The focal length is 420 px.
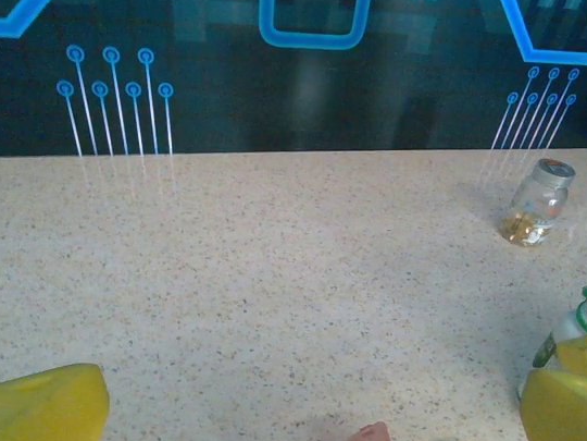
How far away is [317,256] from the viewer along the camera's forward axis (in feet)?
1.432

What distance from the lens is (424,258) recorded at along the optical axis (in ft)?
1.474

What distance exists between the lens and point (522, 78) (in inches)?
24.43

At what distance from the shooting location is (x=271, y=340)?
13.75 inches

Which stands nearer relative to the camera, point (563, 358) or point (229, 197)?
point (563, 358)

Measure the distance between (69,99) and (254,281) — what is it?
319mm

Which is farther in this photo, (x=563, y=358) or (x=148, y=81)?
(x=148, y=81)

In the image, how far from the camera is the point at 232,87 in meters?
0.537

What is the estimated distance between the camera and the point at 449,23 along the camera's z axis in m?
0.546

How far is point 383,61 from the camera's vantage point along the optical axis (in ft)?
1.832

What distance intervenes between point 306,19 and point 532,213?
0.344 m

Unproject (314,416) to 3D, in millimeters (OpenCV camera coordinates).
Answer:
(15, 141, 299)

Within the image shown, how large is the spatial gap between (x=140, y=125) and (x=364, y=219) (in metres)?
0.303

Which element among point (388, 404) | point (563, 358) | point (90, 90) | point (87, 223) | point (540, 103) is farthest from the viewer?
point (540, 103)

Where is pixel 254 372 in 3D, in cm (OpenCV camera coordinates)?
(-3.0, 11.7, 32.3)

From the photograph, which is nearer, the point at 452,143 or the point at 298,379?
the point at 298,379

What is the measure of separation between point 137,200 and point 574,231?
53.3cm

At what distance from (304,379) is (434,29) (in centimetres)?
46.5

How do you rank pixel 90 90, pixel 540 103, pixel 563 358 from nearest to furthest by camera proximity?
1. pixel 563 358
2. pixel 90 90
3. pixel 540 103

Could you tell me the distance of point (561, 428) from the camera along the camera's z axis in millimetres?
76

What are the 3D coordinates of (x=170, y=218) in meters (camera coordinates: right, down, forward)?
(-0.133, -0.002, 0.462)

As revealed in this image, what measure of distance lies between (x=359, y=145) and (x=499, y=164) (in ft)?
0.726

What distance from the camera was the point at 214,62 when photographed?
1.688 ft
